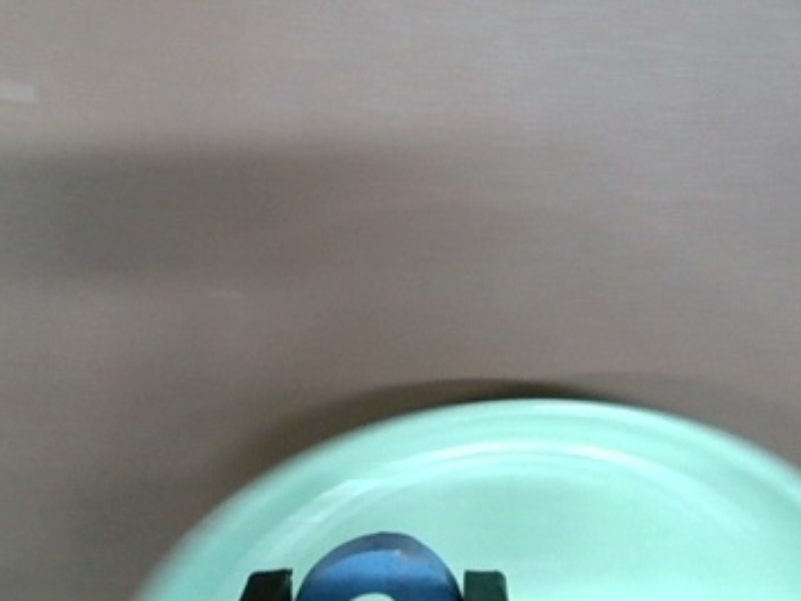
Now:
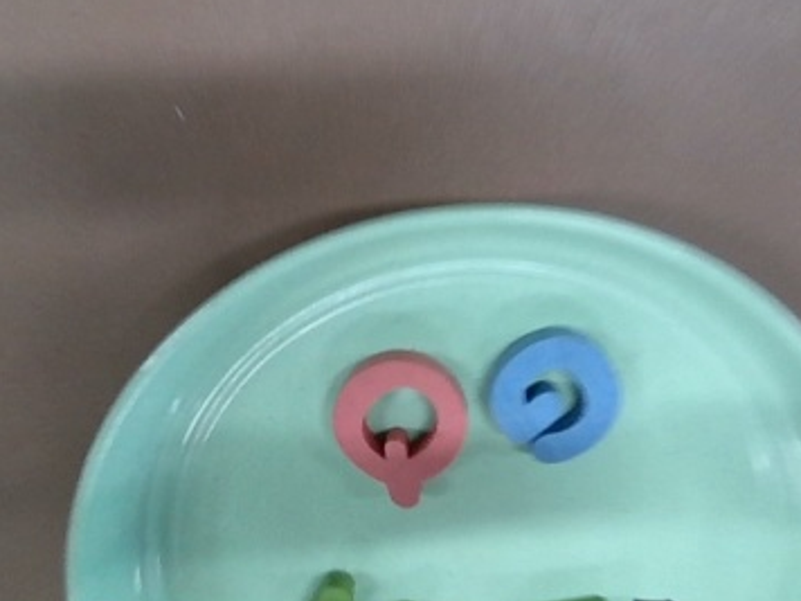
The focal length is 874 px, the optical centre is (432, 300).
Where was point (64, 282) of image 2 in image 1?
[108, 459]
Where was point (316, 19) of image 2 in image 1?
[367, 210]
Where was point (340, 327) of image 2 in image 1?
[384, 507]
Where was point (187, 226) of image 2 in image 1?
[234, 406]
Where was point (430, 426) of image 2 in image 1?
out of view
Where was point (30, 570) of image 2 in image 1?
out of view
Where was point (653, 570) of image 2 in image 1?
out of view
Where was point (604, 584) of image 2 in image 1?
out of view
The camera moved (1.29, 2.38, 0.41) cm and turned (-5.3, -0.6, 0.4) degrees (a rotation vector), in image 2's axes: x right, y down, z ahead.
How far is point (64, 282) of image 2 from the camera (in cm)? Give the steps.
In image 1: (108, 459)
Lens distortion: small
With the camera's turn undone = (108, 459) rotated by (5.3, 0.6, -0.4) degrees = (123, 378)
Disparity in y = 378 - 282 = 96 px
Pixels from centre = 378 - 300 = 78 px
Depth = (focal length · move down - pixels from centre · move ahead) / disparity = (874 · 2.38 - 78 · 0.41) / 96 = (2080.12 - 31.98) / 96 = 2048.14 / 96 = 21.3 cm
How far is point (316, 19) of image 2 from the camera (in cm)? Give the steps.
In image 1: (367, 210)
Lens distortion: small
With the camera's turn undone = (367, 210) rotated by (5.3, 0.6, -0.4) degrees = (374, 128)
Disparity in y = 128 - 19 = 109 px
Pixels from centre = 128 - 300 = -172 px
Depth = (focal length · move down - pixels from centre · move ahead) / disparity = (874 · 2.38 - (-172) · 0.41) / 109 = (2080.12 - (-70.52)) / 109 = 2150.64 / 109 = 19.7 cm
